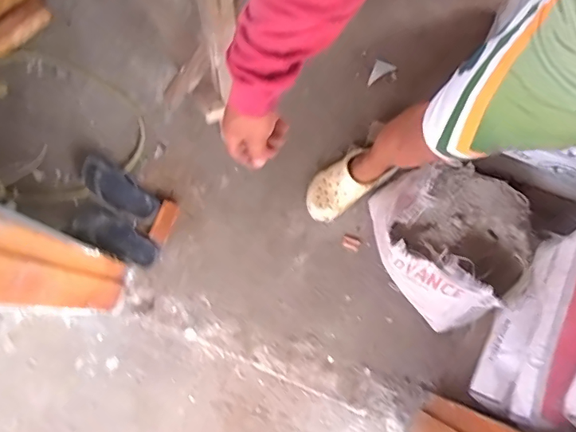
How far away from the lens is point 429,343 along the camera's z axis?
1164 mm

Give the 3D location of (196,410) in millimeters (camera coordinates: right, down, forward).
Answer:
(-224, 474, 1143)

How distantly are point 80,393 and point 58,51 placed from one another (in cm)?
90.7

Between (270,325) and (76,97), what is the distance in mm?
810

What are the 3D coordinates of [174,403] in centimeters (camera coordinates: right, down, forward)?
(-27.7, 45.8, 113.9)

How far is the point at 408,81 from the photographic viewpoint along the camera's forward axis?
51.50 inches

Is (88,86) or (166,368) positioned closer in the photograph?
(166,368)

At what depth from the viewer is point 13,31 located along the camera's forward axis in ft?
3.996

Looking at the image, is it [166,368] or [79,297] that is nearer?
[79,297]

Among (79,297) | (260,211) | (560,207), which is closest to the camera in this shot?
(79,297)

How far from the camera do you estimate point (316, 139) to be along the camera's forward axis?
1268 millimetres

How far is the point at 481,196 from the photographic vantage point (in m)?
1.054

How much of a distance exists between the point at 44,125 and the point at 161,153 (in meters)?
0.326

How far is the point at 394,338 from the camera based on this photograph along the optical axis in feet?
3.833

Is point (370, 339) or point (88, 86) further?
point (88, 86)

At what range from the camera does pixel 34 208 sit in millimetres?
1137

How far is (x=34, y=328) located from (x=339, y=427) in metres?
0.798

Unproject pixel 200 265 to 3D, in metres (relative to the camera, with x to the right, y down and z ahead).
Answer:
(-0.220, 0.125, 1.174)

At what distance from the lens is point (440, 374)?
44.61 inches

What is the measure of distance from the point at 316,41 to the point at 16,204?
95.0 cm

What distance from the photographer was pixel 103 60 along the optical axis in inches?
53.38

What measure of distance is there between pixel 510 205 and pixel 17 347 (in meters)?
1.189

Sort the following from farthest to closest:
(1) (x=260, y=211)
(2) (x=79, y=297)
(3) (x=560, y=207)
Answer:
(1) (x=260, y=211) > (3) (x=560, y=207) > (2) (x=79, y=297)
